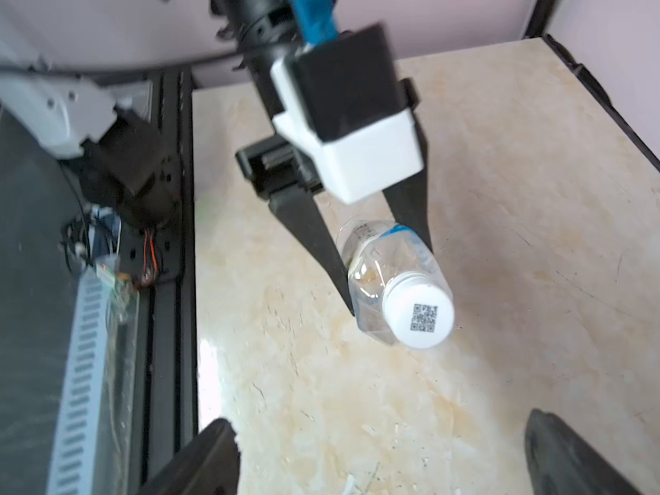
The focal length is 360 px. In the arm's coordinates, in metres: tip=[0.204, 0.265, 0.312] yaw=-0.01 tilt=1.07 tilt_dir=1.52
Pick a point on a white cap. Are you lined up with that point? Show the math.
White cap: pixel (418, 309)
Where the gripper would land, going straight down: (359, 478)
Error right in the image ≈ 0.017 m
Error up in the image ≈ 0.050 m
Image right, in the arm's axes = (cos(yaw), sin(yaw)) = (cos(-0.01), sin(-0.01)) = (1.000, -0.010)
Image up, in the arm's axes = (-sin(yaw), cos(yaw)) = (0.010, 1.000)
Move = error right × image right + error up × image up = 0.017 × (1.000, -0.010) + 0.050 × (0.010, 1.000) = (0.018, 0.050) m
Goal = tip + move = (0.204, 0.265) + (0.018, 0.050) = (0.222, 0.315) m
Distance to move = √(0.018² + 0.050²) = 0.053 m
Lined up (within 0.02 m)? 0.053 ≥ 0.02, so no
